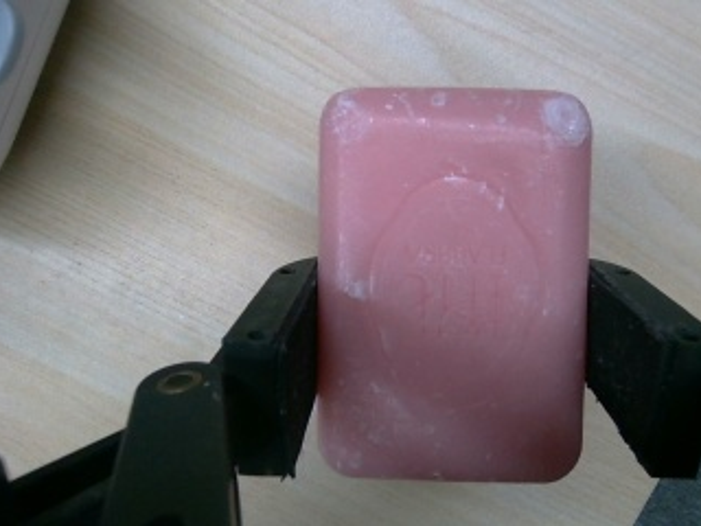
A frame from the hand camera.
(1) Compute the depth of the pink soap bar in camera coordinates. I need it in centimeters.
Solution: 8.5cm
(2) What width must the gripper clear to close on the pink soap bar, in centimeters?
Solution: 5.0cm
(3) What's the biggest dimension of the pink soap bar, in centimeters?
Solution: 7.1cm
